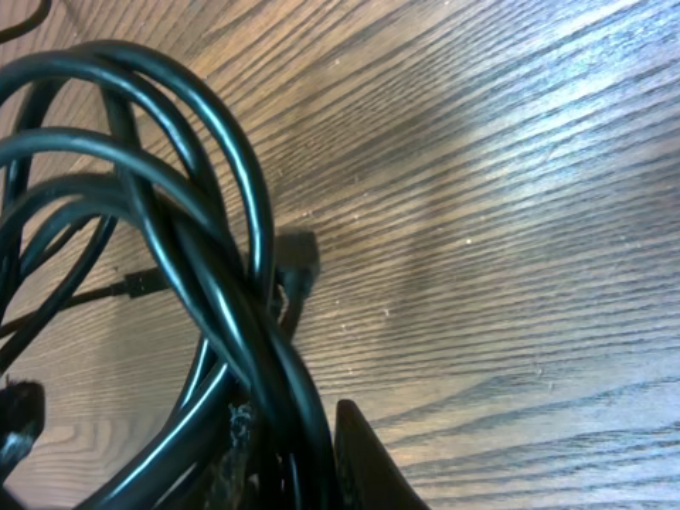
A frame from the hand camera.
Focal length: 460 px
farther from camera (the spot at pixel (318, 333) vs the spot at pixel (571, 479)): The spot at pixel (318, 333).
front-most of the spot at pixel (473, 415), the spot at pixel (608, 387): The spot at pixel (608, 387).
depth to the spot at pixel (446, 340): 16.5 centimeters.
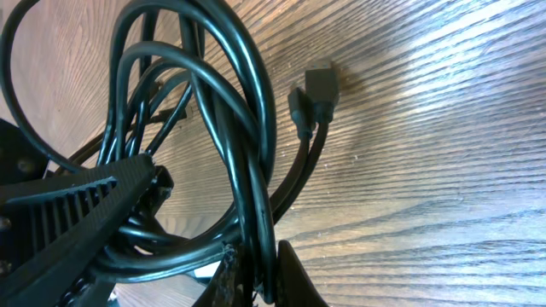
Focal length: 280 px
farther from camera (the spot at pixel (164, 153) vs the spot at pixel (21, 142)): The spot at pixel (164, 153).
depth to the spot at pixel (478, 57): 11.3 centimeters.
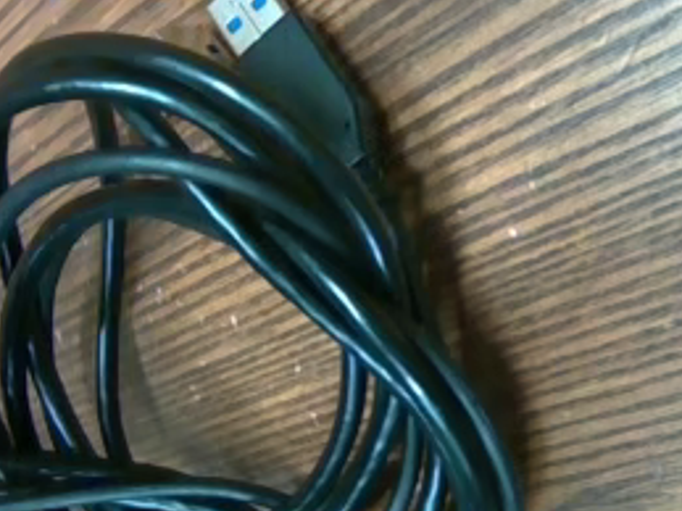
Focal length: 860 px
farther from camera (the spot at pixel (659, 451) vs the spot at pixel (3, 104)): The spot at pixel (3, 104).
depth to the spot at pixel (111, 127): 18.7 centimeters.
